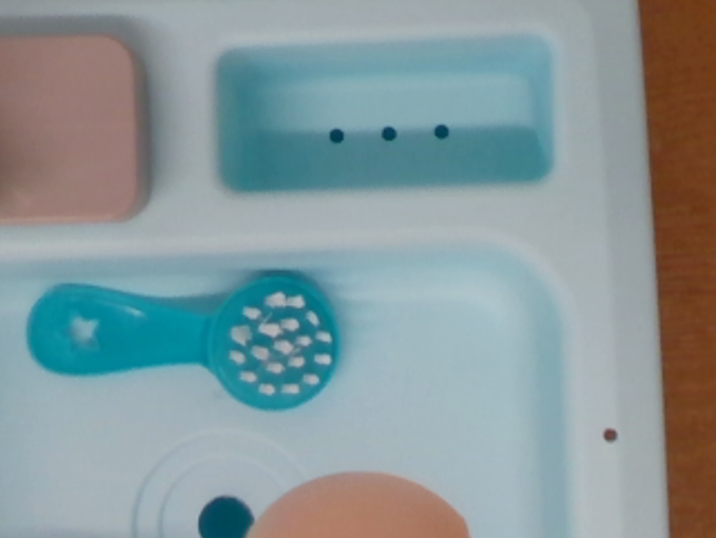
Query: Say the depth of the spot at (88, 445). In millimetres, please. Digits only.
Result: 433
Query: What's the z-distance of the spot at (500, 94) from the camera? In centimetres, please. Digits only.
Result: 41.1
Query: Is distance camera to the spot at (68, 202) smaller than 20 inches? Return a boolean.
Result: True
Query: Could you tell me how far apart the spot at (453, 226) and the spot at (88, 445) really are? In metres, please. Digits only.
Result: 0.145
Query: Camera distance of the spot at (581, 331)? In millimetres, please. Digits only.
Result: 368
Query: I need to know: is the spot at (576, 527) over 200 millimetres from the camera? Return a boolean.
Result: True
